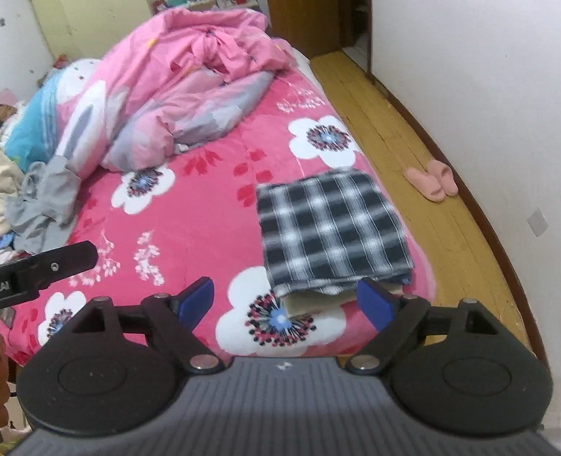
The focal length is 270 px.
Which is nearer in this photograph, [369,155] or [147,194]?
[147,194]

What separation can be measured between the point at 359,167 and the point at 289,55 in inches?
27.25

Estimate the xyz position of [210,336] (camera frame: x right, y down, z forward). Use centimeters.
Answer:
(-13.7, 21.4, 49.3)

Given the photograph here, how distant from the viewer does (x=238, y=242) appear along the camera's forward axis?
0.60 meters

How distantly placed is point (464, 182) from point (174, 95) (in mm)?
1323

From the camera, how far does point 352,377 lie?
0.172 feet

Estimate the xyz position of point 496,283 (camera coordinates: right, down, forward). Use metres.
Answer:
(0.923, 0.246, 0.879)

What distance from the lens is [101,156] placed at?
31.63 inches

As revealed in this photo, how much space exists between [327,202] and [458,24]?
3.524 ft

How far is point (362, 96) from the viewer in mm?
1714

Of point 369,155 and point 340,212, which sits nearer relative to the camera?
point 340,212

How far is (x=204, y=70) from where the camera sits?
0.88 m

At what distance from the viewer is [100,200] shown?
30.97 inches

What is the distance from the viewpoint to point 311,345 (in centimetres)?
49.4

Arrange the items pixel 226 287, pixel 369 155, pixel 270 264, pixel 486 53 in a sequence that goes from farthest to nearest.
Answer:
pixel 369 155 → pixel 486 53 → pixel 226 287 → pixel 270 264

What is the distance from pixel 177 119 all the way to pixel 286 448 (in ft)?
2.99

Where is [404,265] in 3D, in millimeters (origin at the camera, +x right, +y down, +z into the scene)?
(205, 64, 416)

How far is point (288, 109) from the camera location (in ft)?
2.86

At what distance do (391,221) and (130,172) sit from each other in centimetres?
83.0

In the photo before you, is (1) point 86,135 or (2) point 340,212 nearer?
(2) point 340,212

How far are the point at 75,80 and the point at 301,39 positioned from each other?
198.5 centimetres

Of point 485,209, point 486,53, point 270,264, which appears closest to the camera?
point 270,264

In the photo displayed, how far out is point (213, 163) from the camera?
2.550ft
